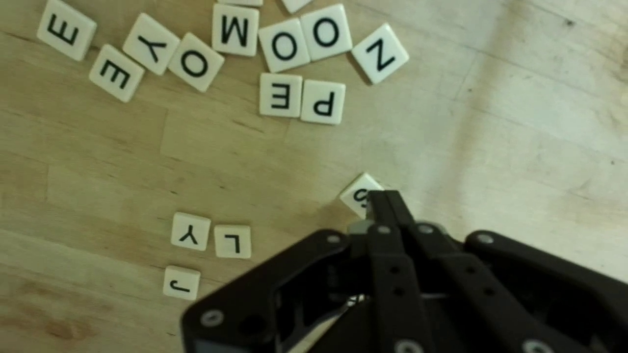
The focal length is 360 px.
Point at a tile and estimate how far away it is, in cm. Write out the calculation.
Pixel: (151, 43)
Opposite edges: (139, 62), (163, 26)
Size in the image = √((163 - 139)² + (62 - 26)²) = 43 px
Actual size ≈ 1.9 cm
Distance from the camera = focal length × actual size / size in the image = 360 × 1.9 / 43 = 15.9 cm
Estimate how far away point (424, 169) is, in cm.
18.0
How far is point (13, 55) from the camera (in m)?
0.160
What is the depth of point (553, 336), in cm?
7.2
